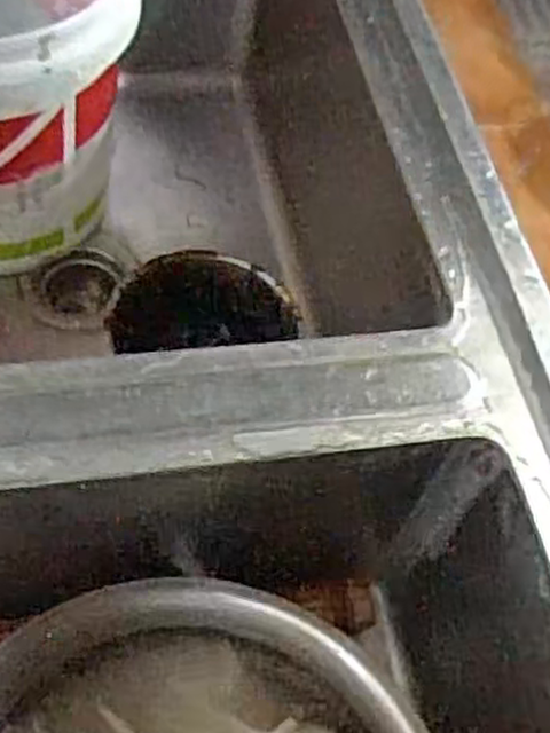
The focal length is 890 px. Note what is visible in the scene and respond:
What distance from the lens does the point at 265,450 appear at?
0.478 m

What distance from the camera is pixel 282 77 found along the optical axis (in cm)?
92.0

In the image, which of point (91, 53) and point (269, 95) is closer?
point (91, 53)

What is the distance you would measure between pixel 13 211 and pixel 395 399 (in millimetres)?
382

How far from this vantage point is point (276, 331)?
750 mm

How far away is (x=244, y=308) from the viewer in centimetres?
73.9

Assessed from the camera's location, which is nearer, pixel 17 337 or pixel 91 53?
pixel 91 53

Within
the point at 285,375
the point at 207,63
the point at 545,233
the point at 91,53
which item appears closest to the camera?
the point at 285,375

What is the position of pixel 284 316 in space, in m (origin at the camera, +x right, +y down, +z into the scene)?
(0.007, -0.040, 0.732)

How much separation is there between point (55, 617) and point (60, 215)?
36.5cm

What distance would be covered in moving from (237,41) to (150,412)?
0.564 metres

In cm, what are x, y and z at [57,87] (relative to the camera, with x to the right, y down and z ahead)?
(-15.1, -19.2, 62.9)

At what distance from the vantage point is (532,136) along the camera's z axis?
1.779m

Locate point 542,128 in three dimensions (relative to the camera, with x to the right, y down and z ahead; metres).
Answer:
(0.513, -0.454, 1.790)

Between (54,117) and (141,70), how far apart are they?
0.877 ft

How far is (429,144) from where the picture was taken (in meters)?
0.631

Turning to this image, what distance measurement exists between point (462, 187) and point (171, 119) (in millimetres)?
423

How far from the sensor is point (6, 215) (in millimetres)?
723

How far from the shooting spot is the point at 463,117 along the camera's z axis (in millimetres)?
646

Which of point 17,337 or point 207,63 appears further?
point 207,63

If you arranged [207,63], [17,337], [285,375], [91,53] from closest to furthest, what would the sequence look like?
[285,375], [91,53], [17,337], [207,63]

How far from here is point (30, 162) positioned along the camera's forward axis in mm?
683

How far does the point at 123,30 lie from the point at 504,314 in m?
0.321
